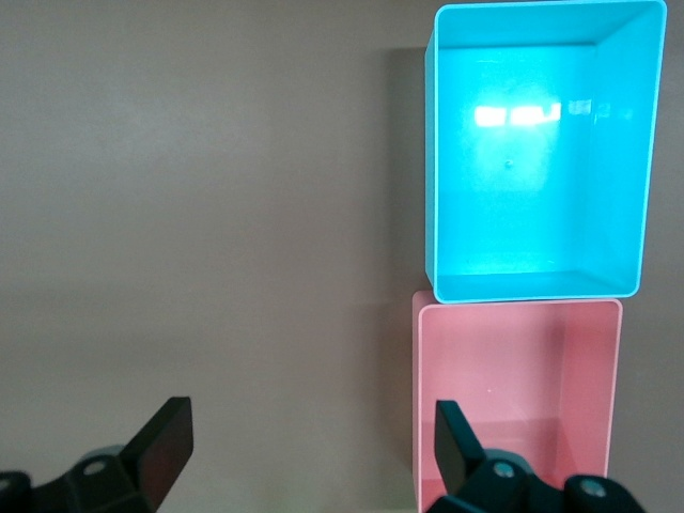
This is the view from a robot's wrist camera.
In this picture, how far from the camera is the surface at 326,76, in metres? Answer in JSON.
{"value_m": 0.526}
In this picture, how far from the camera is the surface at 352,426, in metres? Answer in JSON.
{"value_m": 0.609}
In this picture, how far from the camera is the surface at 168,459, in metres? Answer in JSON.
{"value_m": 0.129}
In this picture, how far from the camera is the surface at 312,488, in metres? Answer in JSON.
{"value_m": 0.626}
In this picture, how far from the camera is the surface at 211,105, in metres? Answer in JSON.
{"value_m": 0.532}
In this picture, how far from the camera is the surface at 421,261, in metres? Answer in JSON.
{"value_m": 0.568}
